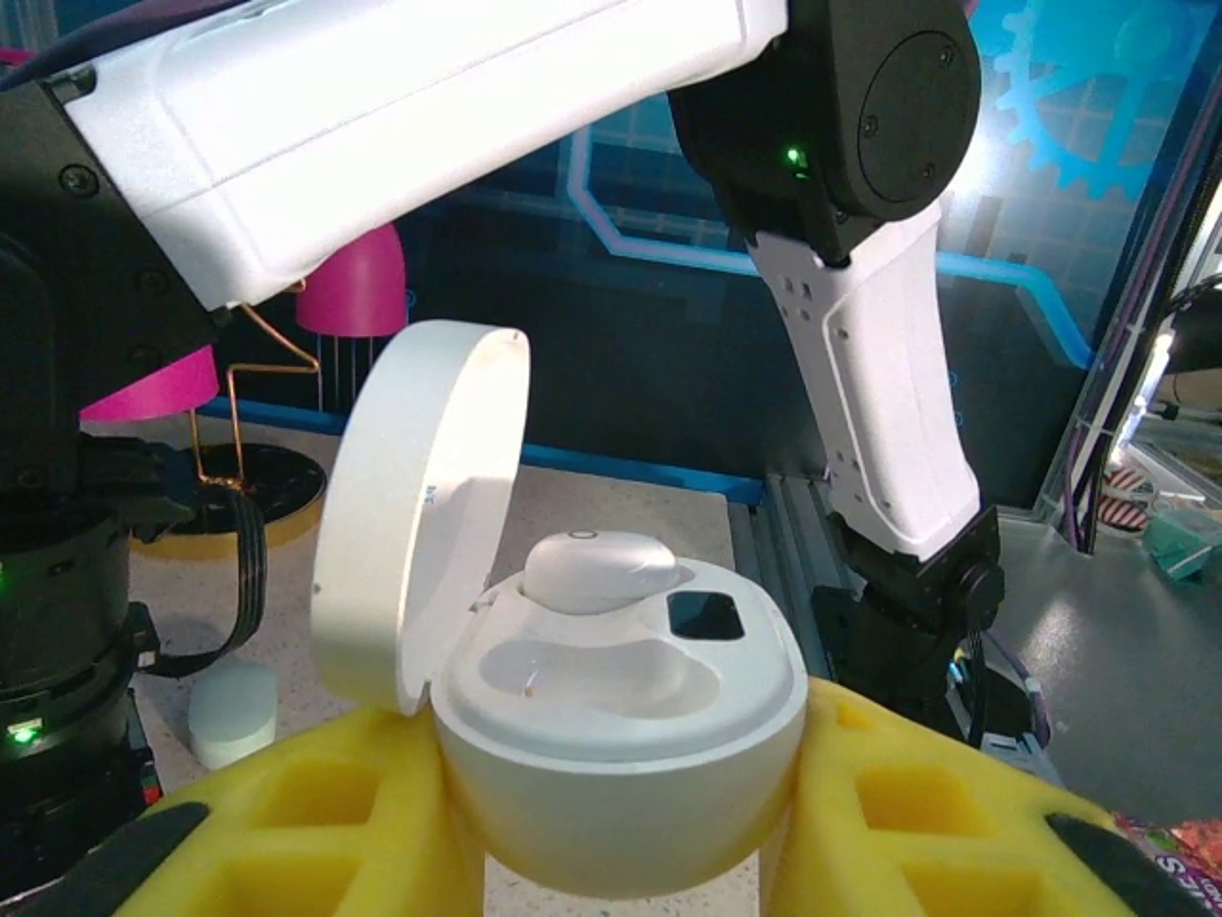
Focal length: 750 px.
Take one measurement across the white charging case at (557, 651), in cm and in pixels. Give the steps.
Actual size ≈ 5.4 cm
Opposite edges: (348, 427), (747, 854)
Size in pixels = √((747 - 348)² + (854 - 427)²) = 584 px
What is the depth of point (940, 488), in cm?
37.5
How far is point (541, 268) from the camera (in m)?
0.709
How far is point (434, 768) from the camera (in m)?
0.067
